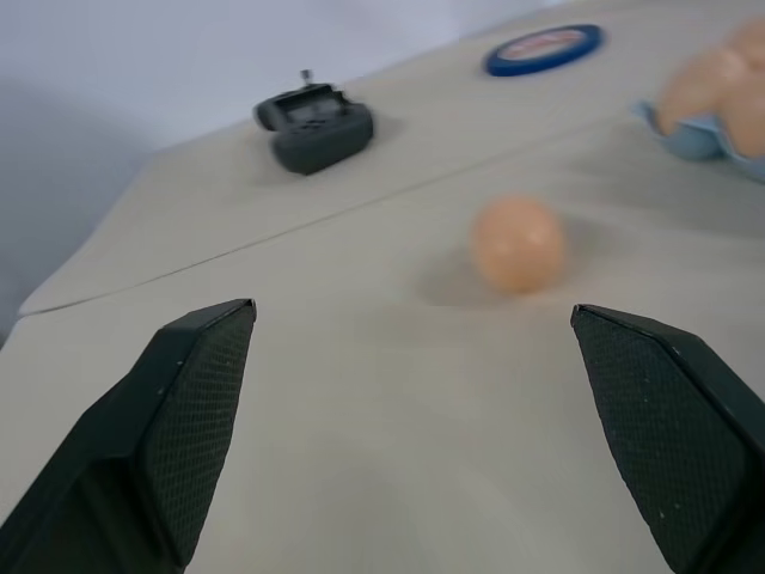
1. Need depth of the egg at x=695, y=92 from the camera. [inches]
9.0 inches from the camera.
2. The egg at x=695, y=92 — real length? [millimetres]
Somewhere around 54 millimetres.
